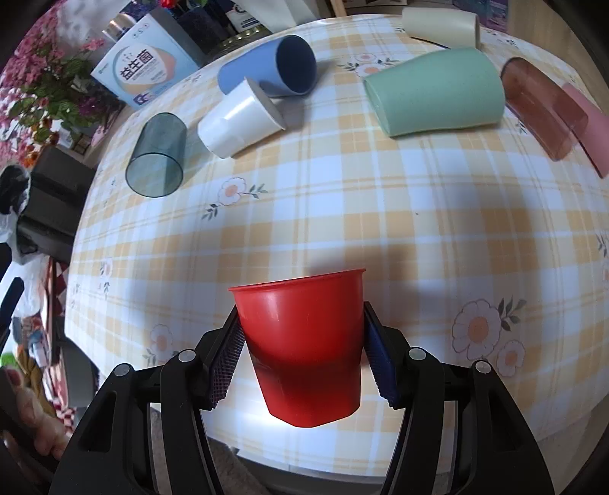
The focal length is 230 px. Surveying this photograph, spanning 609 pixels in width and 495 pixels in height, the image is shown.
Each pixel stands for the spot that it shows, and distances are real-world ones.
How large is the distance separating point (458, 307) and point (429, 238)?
0.050 m

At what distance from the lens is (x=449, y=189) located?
0.143m

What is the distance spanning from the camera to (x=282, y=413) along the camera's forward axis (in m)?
0.086

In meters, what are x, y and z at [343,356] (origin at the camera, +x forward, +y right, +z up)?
(0.085, 0.017, -0.040)

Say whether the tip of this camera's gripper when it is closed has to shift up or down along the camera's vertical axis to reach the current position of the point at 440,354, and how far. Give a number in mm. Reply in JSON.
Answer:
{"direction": "down", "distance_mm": 27}

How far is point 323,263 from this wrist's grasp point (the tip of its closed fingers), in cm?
4.6

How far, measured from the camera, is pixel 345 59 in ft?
0.713

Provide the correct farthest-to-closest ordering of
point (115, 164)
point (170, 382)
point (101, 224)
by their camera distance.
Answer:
point (115, 164) > point (101, 224) > point (170, 382)

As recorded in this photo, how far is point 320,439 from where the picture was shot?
12.6cm

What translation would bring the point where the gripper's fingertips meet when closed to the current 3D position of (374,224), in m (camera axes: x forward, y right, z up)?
(0.026, 0.050, 0.056)

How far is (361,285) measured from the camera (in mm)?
95

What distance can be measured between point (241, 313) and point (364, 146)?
6.21 inches

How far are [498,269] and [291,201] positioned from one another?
0.536 feet

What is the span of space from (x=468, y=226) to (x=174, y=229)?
265 millimetres

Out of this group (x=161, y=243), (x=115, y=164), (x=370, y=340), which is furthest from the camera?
(x=115, y=164)

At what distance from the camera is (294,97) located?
21.9cm

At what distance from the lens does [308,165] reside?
186 millimetres

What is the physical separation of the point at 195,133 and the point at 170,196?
0.316 feet

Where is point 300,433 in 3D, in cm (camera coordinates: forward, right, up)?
(13.2, 0.0, -12.8)

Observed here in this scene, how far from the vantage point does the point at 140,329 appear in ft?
0.682

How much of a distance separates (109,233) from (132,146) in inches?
7.83

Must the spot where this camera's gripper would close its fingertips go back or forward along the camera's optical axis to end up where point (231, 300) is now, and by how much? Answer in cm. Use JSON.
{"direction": "forward", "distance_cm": 4.8}

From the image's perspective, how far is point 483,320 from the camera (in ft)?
0.374

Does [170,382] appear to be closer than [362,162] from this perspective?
Yes

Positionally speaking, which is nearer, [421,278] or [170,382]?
[170,382]

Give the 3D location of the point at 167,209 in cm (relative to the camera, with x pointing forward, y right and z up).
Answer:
(23.7, -15.3, 5.0)

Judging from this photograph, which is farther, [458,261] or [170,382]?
[458,261]
